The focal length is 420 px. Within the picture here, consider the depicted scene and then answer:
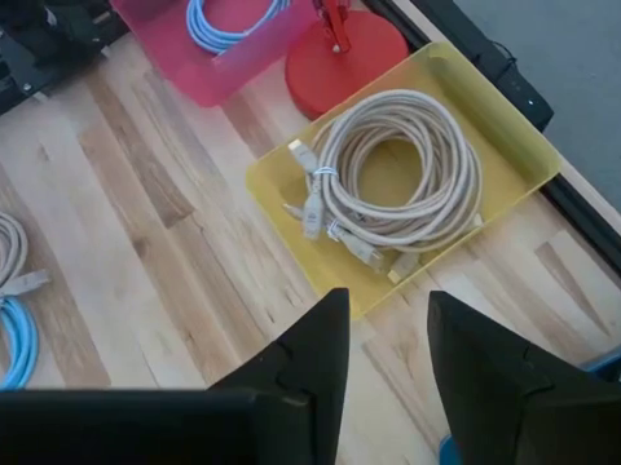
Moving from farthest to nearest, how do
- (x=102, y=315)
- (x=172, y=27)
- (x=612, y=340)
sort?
(x=172, y=27) → (x=102, y=315) → (x=612, y=340)

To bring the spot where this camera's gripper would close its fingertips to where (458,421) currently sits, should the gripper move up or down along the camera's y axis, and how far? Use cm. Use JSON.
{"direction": "down", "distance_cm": 1.9}

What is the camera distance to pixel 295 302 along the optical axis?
0.446 metres

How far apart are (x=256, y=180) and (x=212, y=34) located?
0.232 meters

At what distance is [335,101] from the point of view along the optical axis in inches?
18.66

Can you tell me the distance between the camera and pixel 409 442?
385mm

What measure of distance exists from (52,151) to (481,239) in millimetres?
544

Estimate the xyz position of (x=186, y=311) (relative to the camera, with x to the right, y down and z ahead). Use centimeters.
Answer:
(-13.3, 8.7, 47.1)

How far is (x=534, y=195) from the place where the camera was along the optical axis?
418 millimetres

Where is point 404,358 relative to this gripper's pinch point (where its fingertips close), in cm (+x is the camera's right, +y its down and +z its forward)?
(7.2, 10.5, 29.9)

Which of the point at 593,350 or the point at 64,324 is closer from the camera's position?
the point at 593,350

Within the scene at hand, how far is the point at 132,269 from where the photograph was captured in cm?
50.1

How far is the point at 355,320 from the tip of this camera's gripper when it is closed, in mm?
329

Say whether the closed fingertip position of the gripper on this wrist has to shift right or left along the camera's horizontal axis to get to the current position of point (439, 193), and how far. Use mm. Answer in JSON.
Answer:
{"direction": "right", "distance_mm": 96}

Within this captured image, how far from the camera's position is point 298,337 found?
7.6 cm

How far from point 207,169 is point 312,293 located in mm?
200

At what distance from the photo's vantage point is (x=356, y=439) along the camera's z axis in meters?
0.396

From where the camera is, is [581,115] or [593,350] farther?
[581,115]

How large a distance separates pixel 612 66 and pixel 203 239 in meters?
1.498

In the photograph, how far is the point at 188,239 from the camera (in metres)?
0.496

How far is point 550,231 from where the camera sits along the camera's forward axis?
1.330 feet

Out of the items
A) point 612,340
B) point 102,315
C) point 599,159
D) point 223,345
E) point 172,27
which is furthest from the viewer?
point 599,159

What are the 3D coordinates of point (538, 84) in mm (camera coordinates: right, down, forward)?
(770, -501, 1345)

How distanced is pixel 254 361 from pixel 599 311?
423 mm

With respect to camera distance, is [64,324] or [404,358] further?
[64,324]

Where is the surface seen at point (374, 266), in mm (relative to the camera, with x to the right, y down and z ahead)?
(64, 34, 413)

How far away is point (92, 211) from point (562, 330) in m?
0.541
